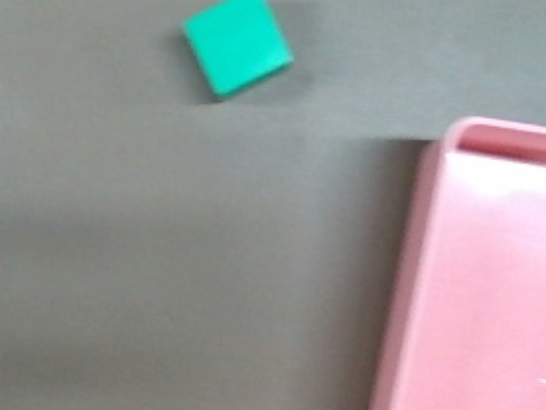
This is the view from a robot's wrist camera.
In this picture, how far from the camera is the surface at (507, 66)?

20.4 inches

Determine whether the surface at (533, 105) is located at a distance greater than 40 inches from the camera. (Y/N)

N

Tell me the distance between the camera and the surface at (36, 300).

20.6 inches

What distance separates the surface at (190, 2) from the camera?

20.2 inches

Between the surface at (371, 292) and the surface at (533, 105), what's the distance?

6.2 inches

What's the z-distance of the surface at (497, 330) from the camera?

20.7 inches

Tell me how far into the scene the surface at (371, 292) sits, measured from the camera.

20.7 inches

